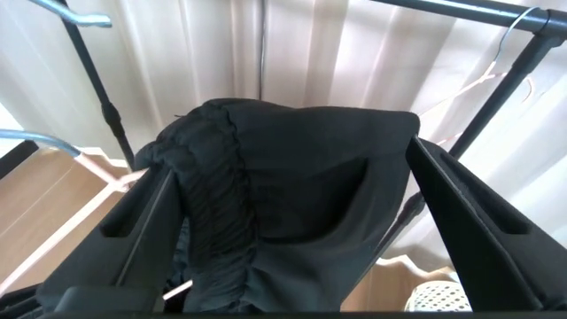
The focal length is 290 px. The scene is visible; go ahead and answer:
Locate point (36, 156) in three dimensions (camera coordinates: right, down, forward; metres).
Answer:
(-1.455, -0.019, 1.653)

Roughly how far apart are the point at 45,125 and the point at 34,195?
44.2 cm

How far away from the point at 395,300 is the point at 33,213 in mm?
1822

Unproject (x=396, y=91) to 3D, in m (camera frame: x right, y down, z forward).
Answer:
(0.282, -0.168, 0.699)

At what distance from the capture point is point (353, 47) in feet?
2.102

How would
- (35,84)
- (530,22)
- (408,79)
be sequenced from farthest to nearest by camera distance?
(35,84)
(408,79)
(530,22)

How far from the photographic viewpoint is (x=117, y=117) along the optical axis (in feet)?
3.432

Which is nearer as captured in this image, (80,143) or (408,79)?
(408,79)

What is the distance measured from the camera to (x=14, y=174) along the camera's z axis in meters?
1.554

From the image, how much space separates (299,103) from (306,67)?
0.377ft

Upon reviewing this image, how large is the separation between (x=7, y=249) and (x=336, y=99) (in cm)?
159.7

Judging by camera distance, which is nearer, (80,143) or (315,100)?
(315,100)

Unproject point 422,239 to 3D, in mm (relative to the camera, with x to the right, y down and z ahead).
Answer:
(599, 343, 1209)

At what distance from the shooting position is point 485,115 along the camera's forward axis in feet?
1.366

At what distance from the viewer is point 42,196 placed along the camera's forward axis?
4.845 ft

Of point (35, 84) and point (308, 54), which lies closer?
point (308, 54)

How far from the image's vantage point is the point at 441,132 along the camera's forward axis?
0.770 metres

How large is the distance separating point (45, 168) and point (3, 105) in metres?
0.442

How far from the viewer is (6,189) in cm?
148.4

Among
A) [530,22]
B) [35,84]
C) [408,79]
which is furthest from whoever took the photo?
[35,84]

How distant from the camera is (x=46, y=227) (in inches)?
53.68

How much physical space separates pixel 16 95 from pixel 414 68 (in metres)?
1.526

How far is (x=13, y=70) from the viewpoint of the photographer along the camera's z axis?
1054 mm
